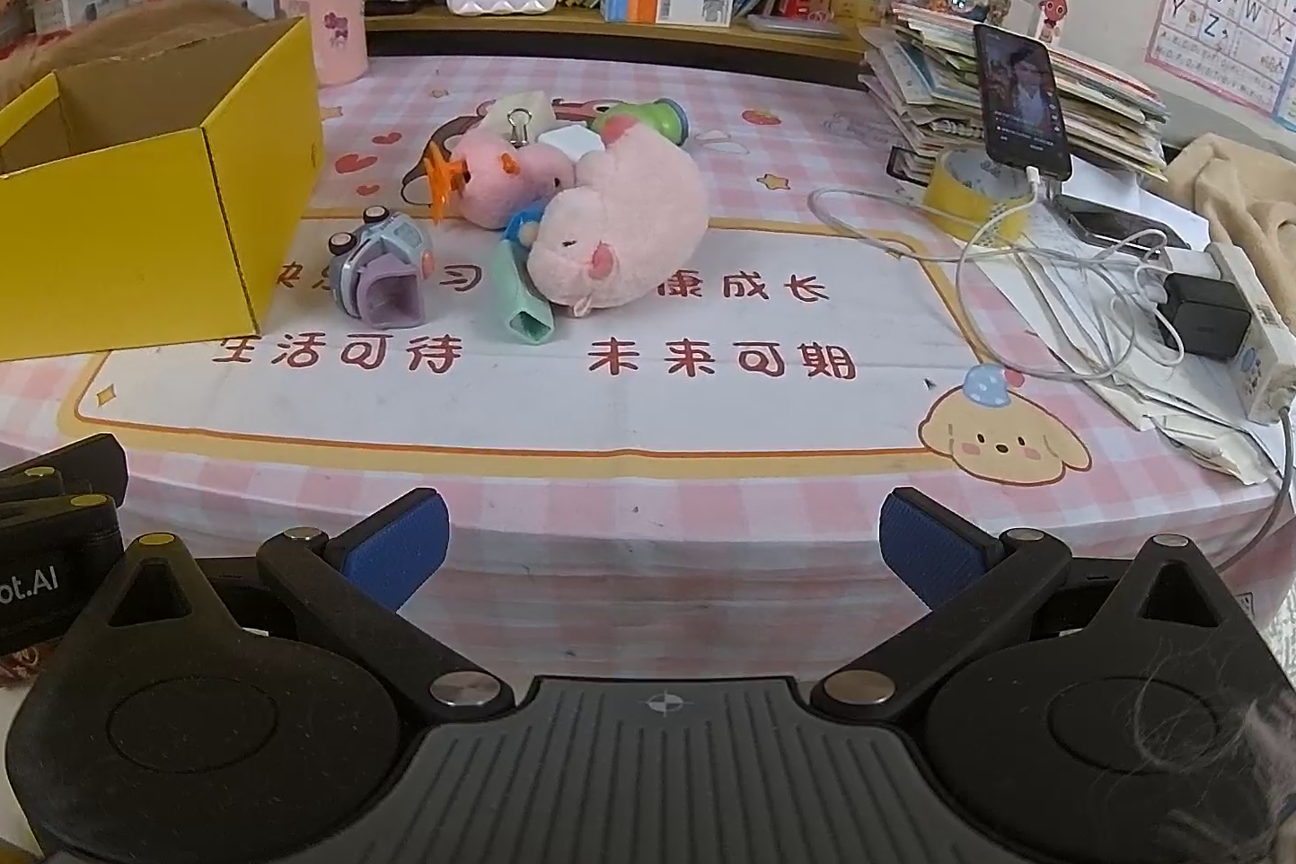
[request] Taking x to grow rightward, would the offset dx = x_object - x_centre for the yellow tape roll be positive or negative?
A: positive
B: negative
[reply] A
[request] Mirror this picture across its horizontal midline: is the propped phone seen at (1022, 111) now left or right of centre?
A: right
B: left
[reply] A
